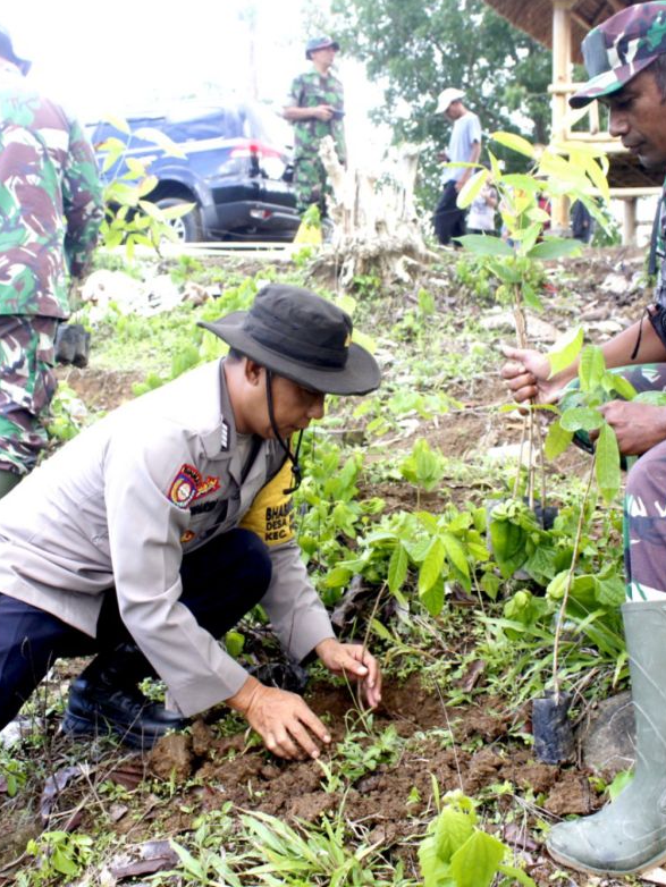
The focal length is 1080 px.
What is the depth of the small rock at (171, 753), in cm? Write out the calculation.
Edges: (175, 733), (175, 781)
Physical span ≈ 11.4 cm
Span in the image = 781 - 733 = 48 px
Distance from the camera = focal length · physical span / span in the image = 1080 · 11.4 / 48 = 256.5 cm
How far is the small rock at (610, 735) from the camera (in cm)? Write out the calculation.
Edges: (613, 695), (611, 779)
Physical span ≈ 18.2 cm
Span in the image = √((613 - 611)² + (779 - 695)²) = 84 px
Distance from the camera = focal length · physical span / span in the image = 1080 · 18.2 / 84 = 234.0 cm
